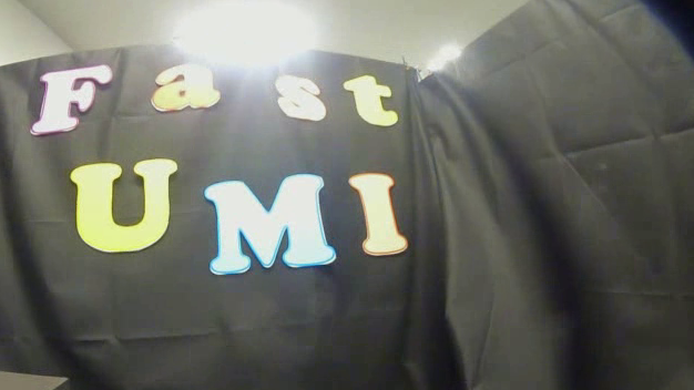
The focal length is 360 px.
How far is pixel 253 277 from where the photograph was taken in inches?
38.04

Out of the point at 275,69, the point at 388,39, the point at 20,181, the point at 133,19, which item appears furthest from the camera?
the point at 388,39

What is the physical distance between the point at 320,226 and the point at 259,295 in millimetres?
296

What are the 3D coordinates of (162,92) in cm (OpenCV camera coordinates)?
(-59.7, -44.9, 112.0)

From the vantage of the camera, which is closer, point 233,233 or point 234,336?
point 234,336

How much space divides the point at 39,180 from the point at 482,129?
1.480 metres

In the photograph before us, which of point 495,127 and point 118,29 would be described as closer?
point 495,127

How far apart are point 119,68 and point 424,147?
3.846 feet

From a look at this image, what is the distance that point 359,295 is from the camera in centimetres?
106.2

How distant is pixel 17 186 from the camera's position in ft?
2.503

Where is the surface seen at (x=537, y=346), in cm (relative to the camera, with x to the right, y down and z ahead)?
(56.3, 40.9, 82.9)

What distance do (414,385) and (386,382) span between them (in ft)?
0.348

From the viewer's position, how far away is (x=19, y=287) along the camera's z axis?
2.241 feet

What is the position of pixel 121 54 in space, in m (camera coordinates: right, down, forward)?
(-0.780, -0.691, 1.125)

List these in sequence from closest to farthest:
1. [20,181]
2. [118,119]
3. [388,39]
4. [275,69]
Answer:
[20,181] < [118,119] < [275,69] < [388,39]

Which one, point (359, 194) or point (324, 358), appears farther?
point (359, 194)

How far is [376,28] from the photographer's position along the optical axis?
2.679m

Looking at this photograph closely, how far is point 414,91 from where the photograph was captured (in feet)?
5.077

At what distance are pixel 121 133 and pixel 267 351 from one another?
0.916 meters

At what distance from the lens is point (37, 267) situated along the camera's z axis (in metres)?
0.722

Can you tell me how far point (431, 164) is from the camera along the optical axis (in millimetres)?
1336

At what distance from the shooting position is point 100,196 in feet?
2.966

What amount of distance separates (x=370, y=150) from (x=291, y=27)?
1.975 meters
